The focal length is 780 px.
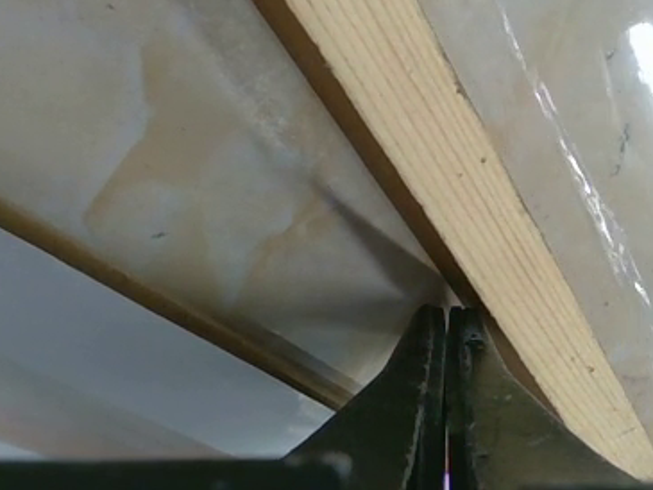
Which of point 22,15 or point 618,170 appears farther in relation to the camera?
point 618,170

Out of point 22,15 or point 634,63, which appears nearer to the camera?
point 22,15

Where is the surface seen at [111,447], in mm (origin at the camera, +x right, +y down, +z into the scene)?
(-33, 32, 130)

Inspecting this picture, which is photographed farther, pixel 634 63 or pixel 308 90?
pixel 634 63

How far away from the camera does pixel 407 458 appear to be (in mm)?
77

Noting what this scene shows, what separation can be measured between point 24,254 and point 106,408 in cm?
3.0

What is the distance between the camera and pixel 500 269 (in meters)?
0.123

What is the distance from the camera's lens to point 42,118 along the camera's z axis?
0.105 meters

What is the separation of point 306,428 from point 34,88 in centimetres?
7.6

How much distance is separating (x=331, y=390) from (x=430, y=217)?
0.048 m

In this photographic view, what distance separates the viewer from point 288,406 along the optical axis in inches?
5.56

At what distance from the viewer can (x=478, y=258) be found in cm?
12.1

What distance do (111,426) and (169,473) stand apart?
0.098 meters

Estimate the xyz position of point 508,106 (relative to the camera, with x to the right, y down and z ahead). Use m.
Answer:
(0.033, -0.025, 0.136)

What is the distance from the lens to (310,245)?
131 mm

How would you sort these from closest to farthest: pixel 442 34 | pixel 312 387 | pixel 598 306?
pixel 442 34 < pixel 312 387 < pixel 598 306

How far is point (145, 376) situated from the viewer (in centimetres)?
12.6

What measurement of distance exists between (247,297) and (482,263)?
39 millimetres

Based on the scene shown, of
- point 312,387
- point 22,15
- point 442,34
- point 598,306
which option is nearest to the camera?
point 22,15

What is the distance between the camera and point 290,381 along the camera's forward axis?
0.141m

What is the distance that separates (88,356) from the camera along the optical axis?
0.397 feet

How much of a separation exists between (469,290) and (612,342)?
0.231ft

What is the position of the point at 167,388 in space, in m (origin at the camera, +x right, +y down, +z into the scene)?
(-0.025, 0.023, 0.129)
